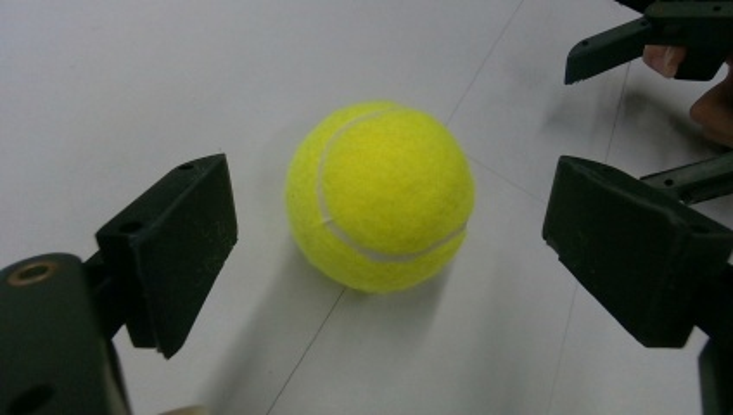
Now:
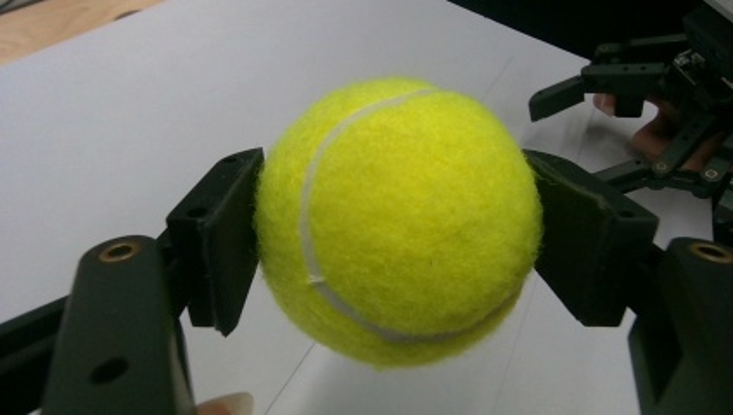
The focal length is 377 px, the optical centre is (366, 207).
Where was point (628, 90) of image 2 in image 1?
[705, 42]
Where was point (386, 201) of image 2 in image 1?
moved
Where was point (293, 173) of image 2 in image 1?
moved
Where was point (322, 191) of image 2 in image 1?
moved
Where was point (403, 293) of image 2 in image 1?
moved
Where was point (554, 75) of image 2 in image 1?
[577, 21]
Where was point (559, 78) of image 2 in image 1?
[584, 26]
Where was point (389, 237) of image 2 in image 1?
moved
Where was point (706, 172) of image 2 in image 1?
out of view
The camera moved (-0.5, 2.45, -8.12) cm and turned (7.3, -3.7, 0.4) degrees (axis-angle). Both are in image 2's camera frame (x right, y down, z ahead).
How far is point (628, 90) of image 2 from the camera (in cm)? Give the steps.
In image 1: (705, 42)
Lens distortion: small
Corrected for the turn = (705, 42) rotated by (-7.3, 3.7, -0.4) degrees = (733, 86)
Disparity in x = 733 - 628 = 105 px
Pixels from centre = 733 - 366 = 367 px
Depth = (focal length * move right - pixels from centre * move ahead) / disparity = (377 * (-0.5) - 367 * (-8.12)) / 105 = (-188.5 - (-2980.04)) / 105 = 2791.54 / 105 = 26.6 cm
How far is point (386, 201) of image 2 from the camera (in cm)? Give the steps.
In image 1: it moved, so can't triangulate
Depth ≈ 5.9 cm
